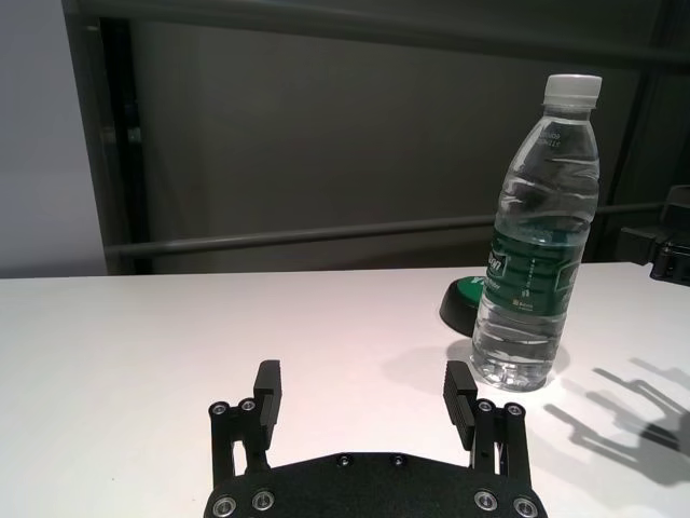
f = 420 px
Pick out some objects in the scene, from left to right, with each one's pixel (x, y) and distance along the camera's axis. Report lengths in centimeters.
1. green and black button: [459, 304], 38.8 cm
2. clear plastic water bottle: [548, 198], 25.8 cm

